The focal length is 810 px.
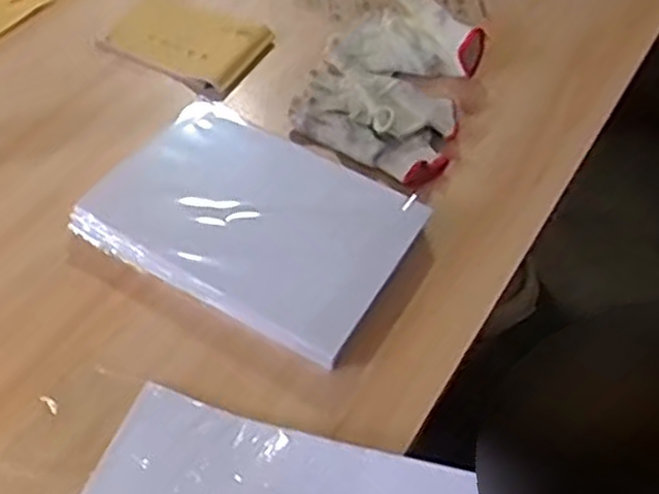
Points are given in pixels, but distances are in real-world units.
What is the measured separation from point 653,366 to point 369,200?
1.192 m

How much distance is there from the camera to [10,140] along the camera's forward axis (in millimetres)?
860

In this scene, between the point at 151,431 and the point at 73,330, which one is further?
the point at 73,330

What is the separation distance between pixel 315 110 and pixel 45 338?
0.405 meters

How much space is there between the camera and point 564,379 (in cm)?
183.4

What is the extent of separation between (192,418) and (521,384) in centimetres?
130.6

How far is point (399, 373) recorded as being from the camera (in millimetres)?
754

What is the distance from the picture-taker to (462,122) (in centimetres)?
95.2

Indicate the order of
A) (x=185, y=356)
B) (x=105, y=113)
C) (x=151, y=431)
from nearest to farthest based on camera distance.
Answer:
(x=151, y=431)
(x=185, y=356)
(x=105, y=113)

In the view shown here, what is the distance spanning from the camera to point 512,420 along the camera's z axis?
1.854 metres

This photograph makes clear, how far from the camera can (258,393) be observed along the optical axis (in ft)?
2.335

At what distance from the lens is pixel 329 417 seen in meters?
0.720

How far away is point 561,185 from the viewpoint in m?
0.931

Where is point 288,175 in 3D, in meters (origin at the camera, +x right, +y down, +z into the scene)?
(-0.043, -0.073, 0.826)

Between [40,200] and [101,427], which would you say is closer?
[101,427]

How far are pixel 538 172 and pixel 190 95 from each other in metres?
0.404

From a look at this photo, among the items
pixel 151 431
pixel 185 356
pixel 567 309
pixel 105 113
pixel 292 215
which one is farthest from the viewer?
pixel 567 309

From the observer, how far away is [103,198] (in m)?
0.803

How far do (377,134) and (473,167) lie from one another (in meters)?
0.113

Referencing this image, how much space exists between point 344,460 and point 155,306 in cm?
23.0

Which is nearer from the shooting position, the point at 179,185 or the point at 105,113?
the point at 179,185

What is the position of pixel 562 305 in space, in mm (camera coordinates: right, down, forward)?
(488, 123, 1781)

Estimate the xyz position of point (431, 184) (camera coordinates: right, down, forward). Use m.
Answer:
(0.107, -0.068, 0.883)
